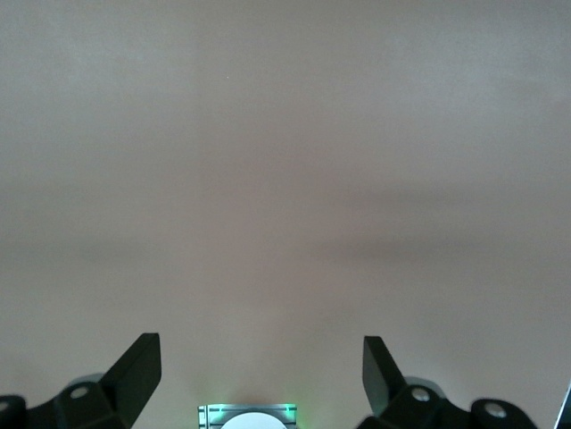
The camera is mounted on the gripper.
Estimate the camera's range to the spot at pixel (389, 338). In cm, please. Roughly 66.1 centimetres from the viewpoint.
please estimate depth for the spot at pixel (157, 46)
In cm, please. About 49.1 centimetres from the camera.
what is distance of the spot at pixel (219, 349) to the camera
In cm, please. Roughly 64.7 centimetres.
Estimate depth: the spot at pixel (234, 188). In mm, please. It's roughly 558 millimetres from the lens.
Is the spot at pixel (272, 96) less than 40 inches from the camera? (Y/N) Y.
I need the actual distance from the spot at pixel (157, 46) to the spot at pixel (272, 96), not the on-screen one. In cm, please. Around 17.8 centimetres.
